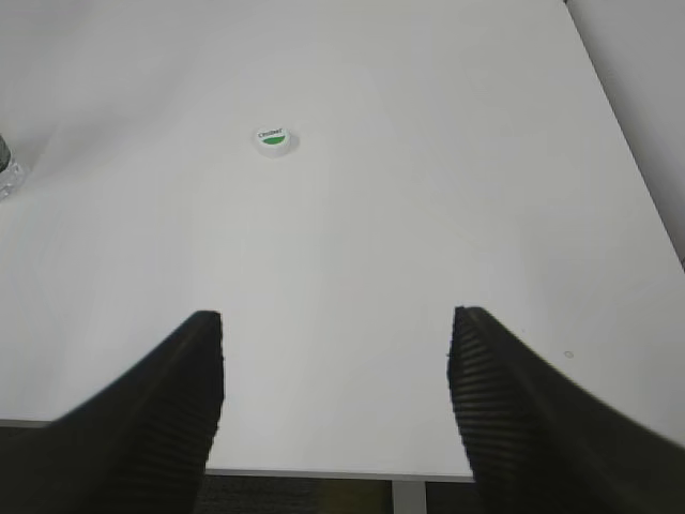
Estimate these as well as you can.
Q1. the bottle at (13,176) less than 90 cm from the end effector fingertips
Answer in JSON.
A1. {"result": true}

